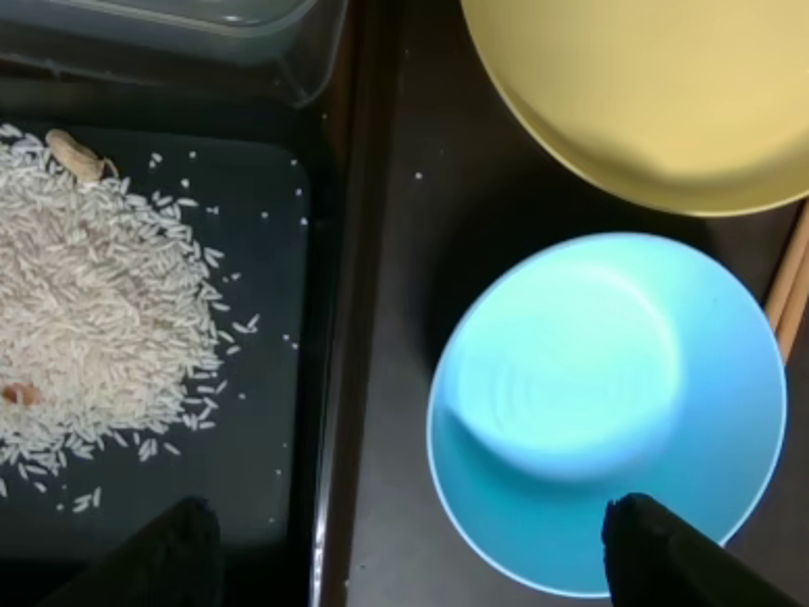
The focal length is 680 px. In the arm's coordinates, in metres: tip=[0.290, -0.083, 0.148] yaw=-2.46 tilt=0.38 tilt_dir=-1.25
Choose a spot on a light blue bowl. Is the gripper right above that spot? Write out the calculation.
Light blue bowl: pixel (606, 416)
Spot straight below the gripper: (346, 340)
Gap right in the image: about 0.100 m
Gap up in the image: about -0.031 m
Image right, in the arm's axes = (cos(yaw), sin(yaw)) = (cos(-2.46), sin(-2.46)) = (-0.777, -0.630)
Image up, in the arm's axes = (-sin(yaw), cos(yaw)) = (0.630, -0.777)
Move = gap right * image right + gap up * image up = 0.100 * (-0.777, -0.630) + (-0.031) * (0.630, -0.777) = (-0.097, -0.039) m
Goal = tip + move = (0.290, -0.083) + (-0.097, -0.039) = (0.193, -0.122) m
Distance to move = sqrt((-0.097)^2 + (-0.039)^2) = 0.105 m
Lined up (within 0.02 m)? 0.105 >= 0.02, so no
